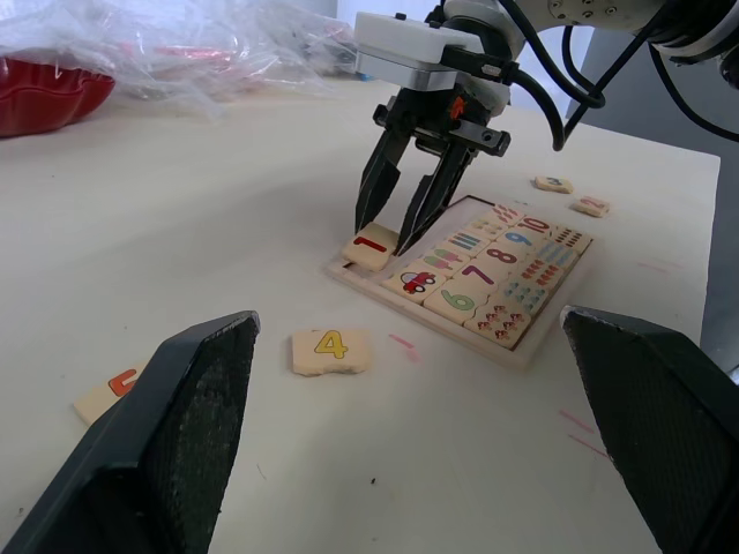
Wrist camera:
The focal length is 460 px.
Point <52, 417> appears at a camera distance of 16.8 cm.
Point <722, 382> is at a depth of 6.6 cm.
Point <393, 361> lies at a distance from point <169, 350> of about 15.6 cm.
The vector from point <334, 366> to point <52, 417> has a length of 11.0 cm.
Relative to the camera, point <334, 366> sits at a depth of 20.9 cm.
Point <231, 248> has a depth from the camera of 28.5 cm.
